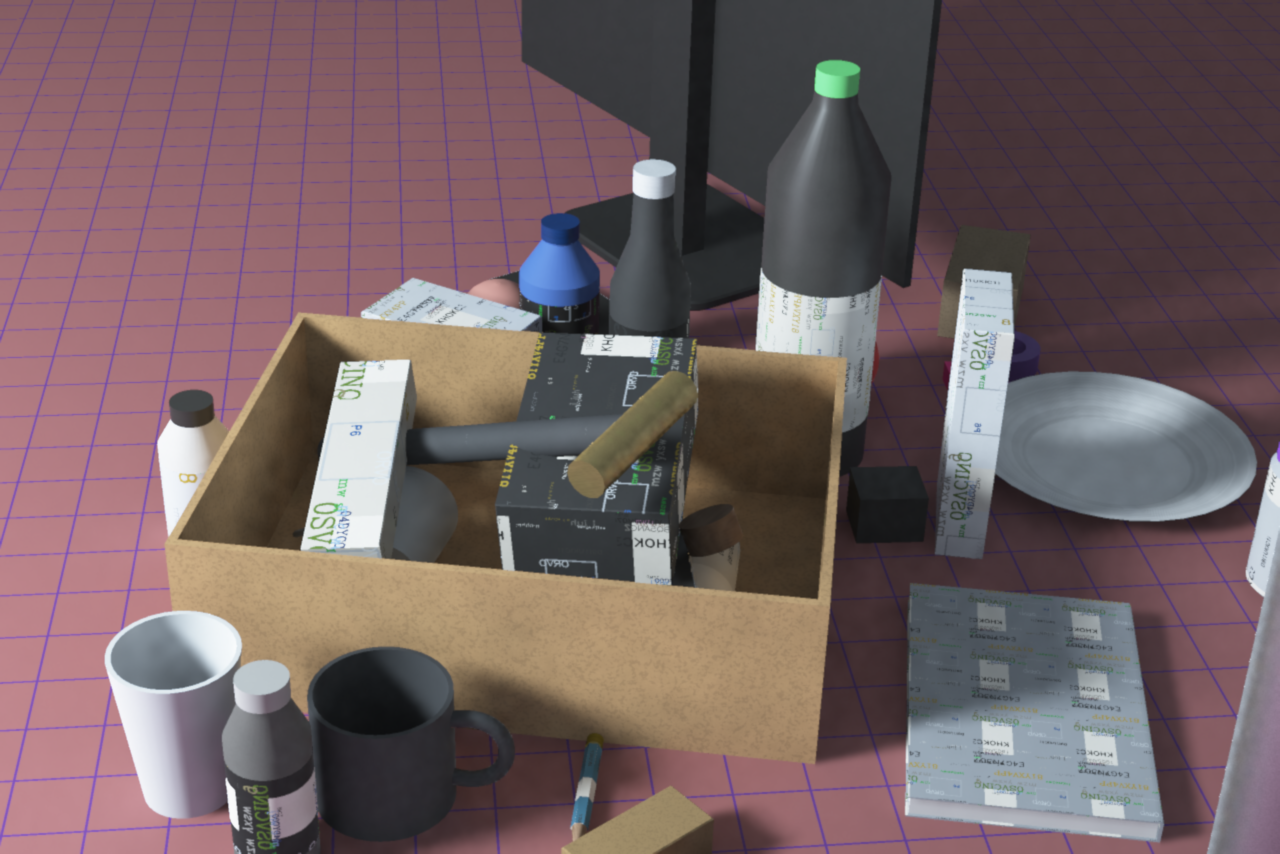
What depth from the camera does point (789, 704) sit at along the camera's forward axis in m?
1.20

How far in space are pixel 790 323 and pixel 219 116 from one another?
34.29 inches

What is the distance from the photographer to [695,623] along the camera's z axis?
1.17 metres

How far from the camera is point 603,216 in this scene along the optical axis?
1855 millimetres

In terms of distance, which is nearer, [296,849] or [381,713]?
[296,849]

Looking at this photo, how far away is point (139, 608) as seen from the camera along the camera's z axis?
4.375 ft

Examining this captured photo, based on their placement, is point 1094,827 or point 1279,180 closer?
point 1094,827

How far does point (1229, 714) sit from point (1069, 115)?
3.298 feet

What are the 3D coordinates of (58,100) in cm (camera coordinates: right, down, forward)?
(-61.3, -34.4, 208.6)

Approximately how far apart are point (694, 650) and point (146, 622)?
1.057 feet

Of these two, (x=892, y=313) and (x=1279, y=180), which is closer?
(x=892, y=313)

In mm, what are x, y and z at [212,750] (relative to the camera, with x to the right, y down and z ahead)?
(-246, 186, 1138)

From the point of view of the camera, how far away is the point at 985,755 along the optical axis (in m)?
1.20

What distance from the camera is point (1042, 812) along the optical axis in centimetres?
116.7

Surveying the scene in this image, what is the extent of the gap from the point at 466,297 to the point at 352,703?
46.0cm

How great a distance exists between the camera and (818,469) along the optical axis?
1453mm

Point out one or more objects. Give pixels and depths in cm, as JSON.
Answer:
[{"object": "book", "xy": [1028, 714], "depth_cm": 123.9}, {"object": "monitor", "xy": [738, 109], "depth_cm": 169.8}]

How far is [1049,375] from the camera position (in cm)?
159.7
